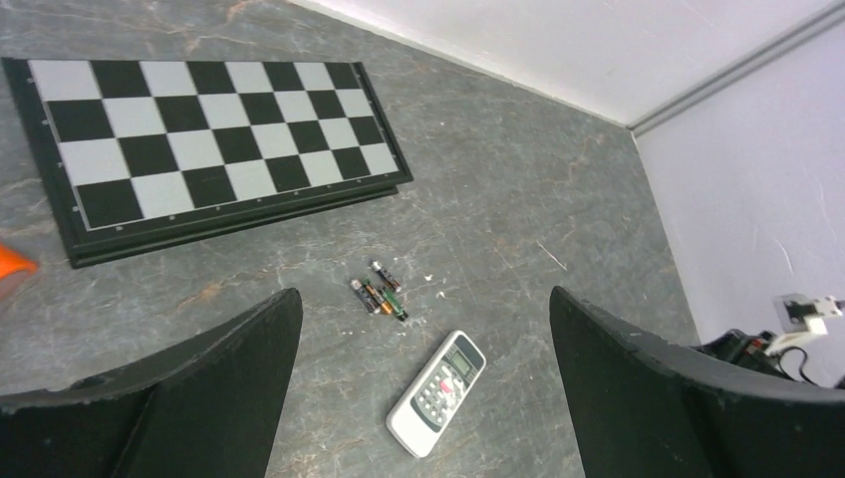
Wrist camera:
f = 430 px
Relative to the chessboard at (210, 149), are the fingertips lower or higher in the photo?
Lower
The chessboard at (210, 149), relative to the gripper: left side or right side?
Left
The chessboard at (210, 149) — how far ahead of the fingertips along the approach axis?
21.8 centimetres
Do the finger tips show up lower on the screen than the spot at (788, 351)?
No
